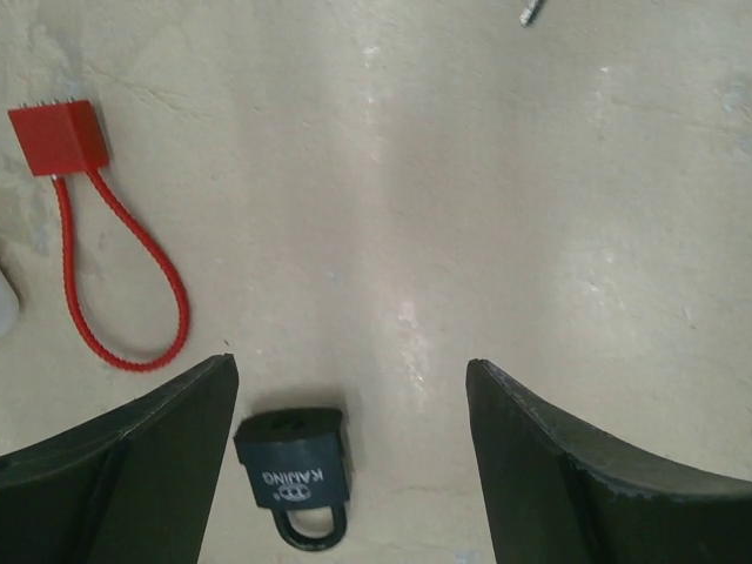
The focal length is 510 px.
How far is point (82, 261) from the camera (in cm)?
26.2
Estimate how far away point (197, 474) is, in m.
0.110
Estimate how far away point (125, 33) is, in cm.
22.8
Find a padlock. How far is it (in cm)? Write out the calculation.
Pixel: (287, 440)
Opposite edges: (252, 484), (345, 476)
Span in the image = √((345 - 252)² + (484 - 476)²) = 93 px
Real span ≈ 4.9 cm
Depth = focal length · real span / span in the image = 510 · 4.9 / 93 = 26.9 cm
